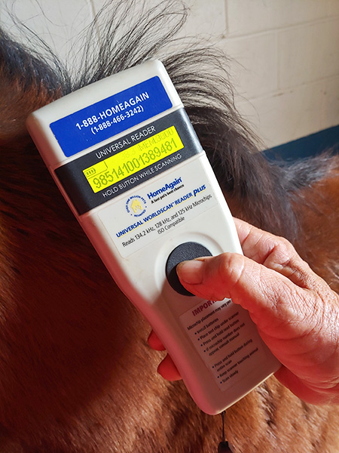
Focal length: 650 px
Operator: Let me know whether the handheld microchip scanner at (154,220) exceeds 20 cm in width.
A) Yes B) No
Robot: B
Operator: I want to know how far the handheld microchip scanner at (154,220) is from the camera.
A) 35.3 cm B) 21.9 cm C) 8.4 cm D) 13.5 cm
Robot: A
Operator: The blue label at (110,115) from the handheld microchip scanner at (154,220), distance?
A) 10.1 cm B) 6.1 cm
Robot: B
